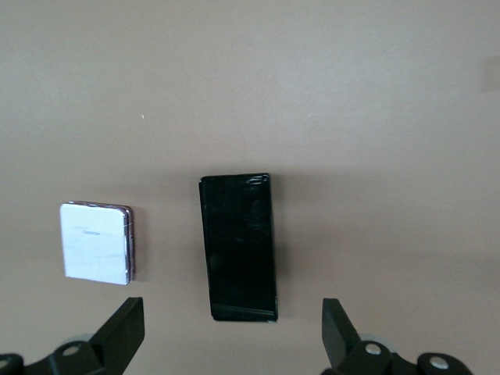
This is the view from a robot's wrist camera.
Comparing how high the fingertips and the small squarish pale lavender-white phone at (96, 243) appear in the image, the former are lower.
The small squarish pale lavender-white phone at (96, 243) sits 223 mm from the gripper's fingertips.
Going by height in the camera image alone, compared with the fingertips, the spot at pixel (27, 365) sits lower.
